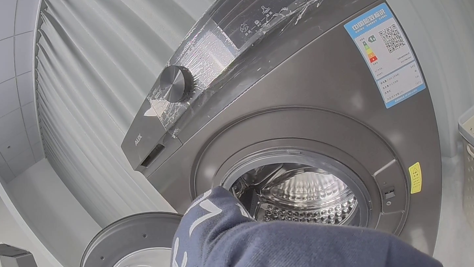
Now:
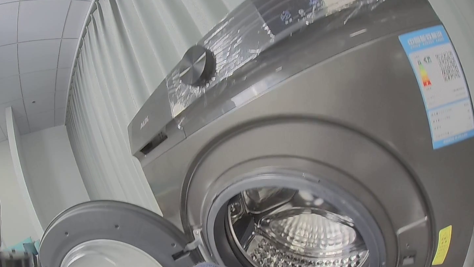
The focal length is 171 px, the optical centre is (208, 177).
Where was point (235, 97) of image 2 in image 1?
[217, 104]
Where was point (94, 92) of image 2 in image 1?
[65, 117]
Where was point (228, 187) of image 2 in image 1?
[229, 175]
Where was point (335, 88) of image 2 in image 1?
[296, 81]
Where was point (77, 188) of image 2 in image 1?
[78, 214]
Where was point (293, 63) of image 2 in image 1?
[258, 68]
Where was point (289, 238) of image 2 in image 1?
[291, 198]
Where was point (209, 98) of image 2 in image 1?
[195, 109]
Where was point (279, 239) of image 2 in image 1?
[282, 201]
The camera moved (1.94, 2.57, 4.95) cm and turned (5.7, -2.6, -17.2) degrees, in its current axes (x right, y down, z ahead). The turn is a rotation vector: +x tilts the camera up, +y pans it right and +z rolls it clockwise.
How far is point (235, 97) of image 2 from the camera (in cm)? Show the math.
In image 1: (217, 104)
Lens distortion: too large to triangulate
Depth ~ 20.5 cm
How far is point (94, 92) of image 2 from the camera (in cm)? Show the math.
In image 1: (65, 117)
Lens distortion: too large to triangulate
Depth ~ 165.5 cm
